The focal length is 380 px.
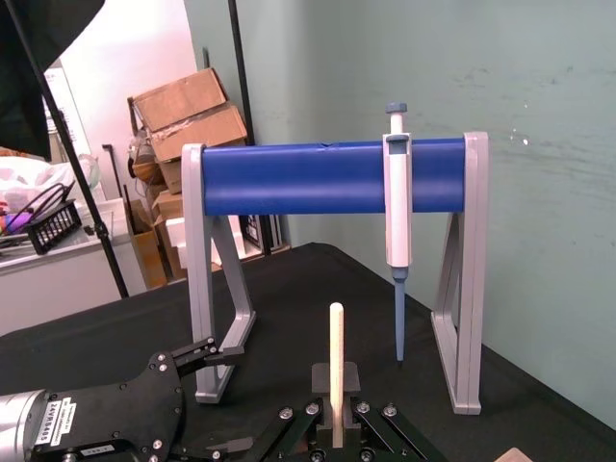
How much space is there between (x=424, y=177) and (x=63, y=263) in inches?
41.47

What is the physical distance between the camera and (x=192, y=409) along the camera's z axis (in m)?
0.425

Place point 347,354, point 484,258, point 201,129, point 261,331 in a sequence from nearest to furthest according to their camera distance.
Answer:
point 484,258 → point 347,354 → point 261,331 → point 201,129

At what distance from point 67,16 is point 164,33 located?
1478 millimetres

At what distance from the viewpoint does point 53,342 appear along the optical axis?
0.559 meters

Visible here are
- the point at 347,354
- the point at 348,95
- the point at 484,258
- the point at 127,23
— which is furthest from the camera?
the point at 127,23

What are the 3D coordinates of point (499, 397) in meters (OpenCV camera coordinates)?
(0.204, 0.175, 0.409)

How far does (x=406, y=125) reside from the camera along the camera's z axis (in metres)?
0.886

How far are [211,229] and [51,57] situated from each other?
32.85 inches

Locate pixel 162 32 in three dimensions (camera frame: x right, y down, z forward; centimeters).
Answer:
(-87.0, -119.3, 218.4)

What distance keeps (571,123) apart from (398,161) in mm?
421

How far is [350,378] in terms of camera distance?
6.02 inches

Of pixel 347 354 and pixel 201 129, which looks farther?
pixel 201 129

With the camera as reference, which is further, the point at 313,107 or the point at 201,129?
the point at 201,129

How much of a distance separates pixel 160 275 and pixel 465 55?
1.890m

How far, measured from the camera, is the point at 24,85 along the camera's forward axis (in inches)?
34.79

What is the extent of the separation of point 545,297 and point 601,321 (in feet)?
0.305

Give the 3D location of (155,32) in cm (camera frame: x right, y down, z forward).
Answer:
(-90.3, -118.5, 217.0)

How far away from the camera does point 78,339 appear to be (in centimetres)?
56.1

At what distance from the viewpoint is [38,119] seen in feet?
3.176

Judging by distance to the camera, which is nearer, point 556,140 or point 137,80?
point 556,140

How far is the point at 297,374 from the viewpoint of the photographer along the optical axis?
46.0 centimetres

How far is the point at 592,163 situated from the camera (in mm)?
566
